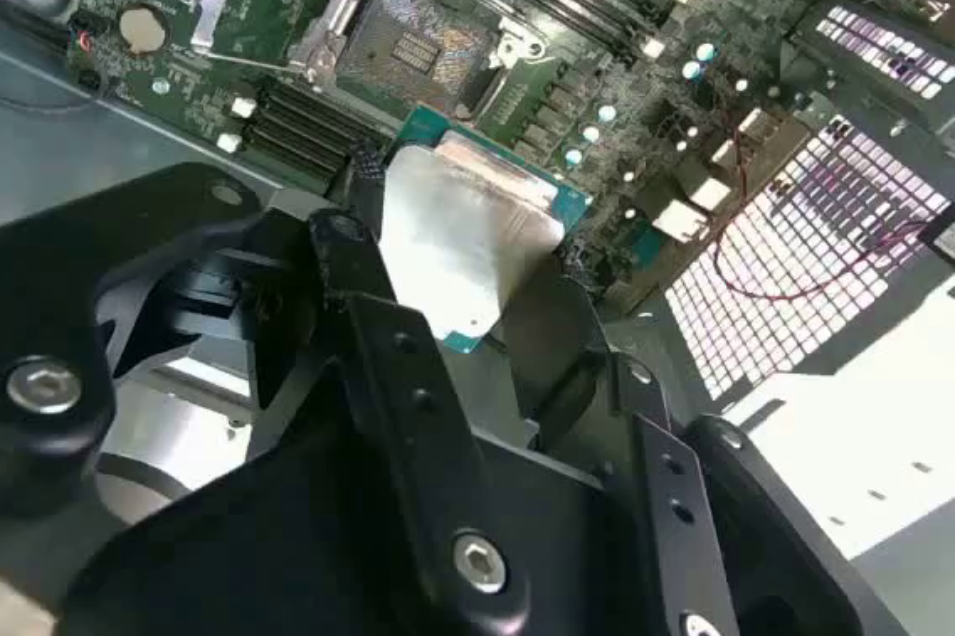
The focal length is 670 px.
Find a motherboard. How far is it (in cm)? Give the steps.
Location: (594, 19)
Endpoints: (111, 90), (801, 90)
Apparent size = 801 - 111 = 690 px
True size ~ 32.3 cm
Depth = focal length * true size / apparent size = 670 * 32.3 / 690 = 31.4 cm
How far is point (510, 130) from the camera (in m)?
0.33
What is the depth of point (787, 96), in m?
0.30
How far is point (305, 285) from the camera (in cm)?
10.5
